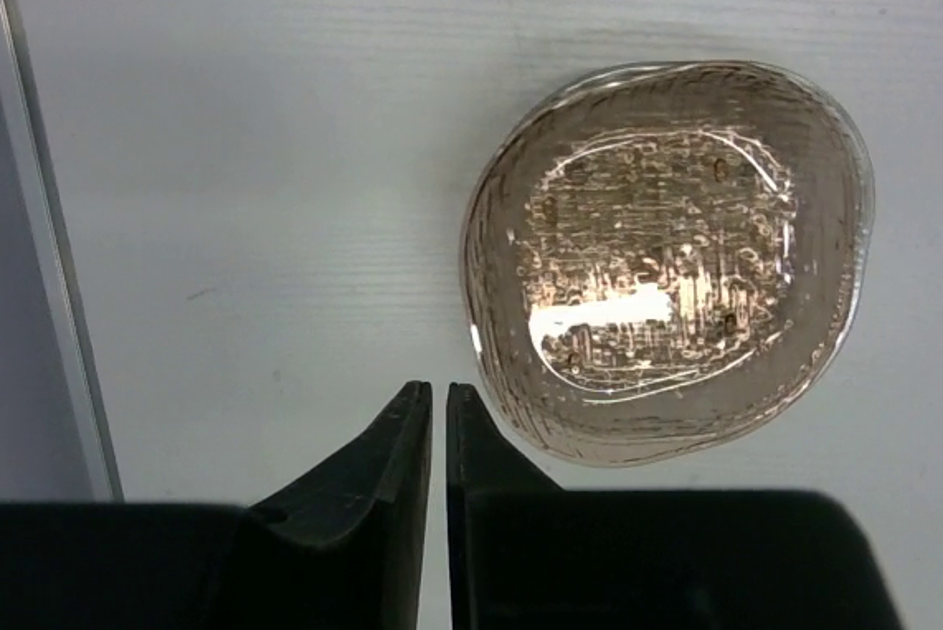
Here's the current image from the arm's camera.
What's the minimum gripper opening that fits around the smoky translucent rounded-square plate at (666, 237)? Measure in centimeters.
15.4 centimeters.
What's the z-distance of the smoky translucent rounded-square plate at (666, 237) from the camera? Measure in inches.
9.8 inches.
